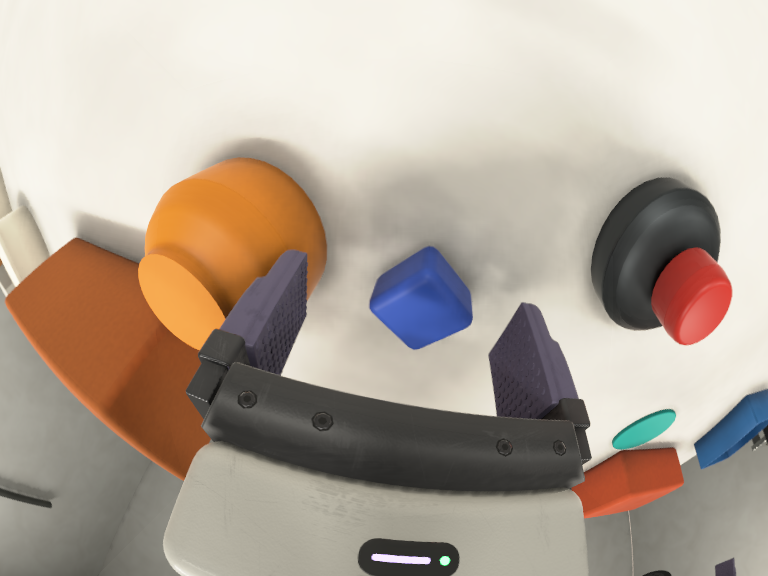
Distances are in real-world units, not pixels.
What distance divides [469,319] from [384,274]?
0.179ft

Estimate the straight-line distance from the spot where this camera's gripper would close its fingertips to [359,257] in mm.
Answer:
57

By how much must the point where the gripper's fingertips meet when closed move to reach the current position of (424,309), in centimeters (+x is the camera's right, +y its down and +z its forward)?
(0.9, 0.1, 1.6)

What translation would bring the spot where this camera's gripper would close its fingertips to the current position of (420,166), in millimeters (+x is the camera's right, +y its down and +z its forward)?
(7, -70, 4)

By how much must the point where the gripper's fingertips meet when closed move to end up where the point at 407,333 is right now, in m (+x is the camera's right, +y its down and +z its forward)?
(0.002, 0.015, 0.028)

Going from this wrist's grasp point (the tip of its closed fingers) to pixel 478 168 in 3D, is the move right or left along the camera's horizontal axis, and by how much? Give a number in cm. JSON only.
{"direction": "right", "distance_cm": 3.5}

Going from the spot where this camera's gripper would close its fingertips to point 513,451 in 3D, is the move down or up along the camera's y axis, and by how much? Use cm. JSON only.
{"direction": "down", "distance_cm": 3.0}

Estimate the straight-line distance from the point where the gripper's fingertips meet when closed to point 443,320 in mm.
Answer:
27

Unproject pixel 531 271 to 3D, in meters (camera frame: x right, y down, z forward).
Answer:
(0.086, -0.010, 0.156)

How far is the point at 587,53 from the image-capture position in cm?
8.0

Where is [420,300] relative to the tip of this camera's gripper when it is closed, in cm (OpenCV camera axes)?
(0.7, -0.4, 1.3)

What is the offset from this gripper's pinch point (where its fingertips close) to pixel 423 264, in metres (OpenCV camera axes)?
(0.008, -0.021, 0.011)

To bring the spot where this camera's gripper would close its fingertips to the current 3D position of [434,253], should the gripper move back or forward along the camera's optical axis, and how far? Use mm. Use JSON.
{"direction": "forward", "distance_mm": 19}

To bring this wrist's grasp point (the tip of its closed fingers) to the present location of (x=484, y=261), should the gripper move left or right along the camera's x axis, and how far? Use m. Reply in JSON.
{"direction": "right", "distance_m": 0.046}

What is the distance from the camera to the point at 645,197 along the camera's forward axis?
10.1cm

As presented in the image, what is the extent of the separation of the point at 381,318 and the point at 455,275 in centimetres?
4.7

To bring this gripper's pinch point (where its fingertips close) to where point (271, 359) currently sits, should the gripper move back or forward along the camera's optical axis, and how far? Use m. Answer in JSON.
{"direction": "back", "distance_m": 0.034}

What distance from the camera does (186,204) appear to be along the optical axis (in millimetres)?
108

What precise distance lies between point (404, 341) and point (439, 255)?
0.052 meters

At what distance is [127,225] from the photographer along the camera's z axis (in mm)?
196
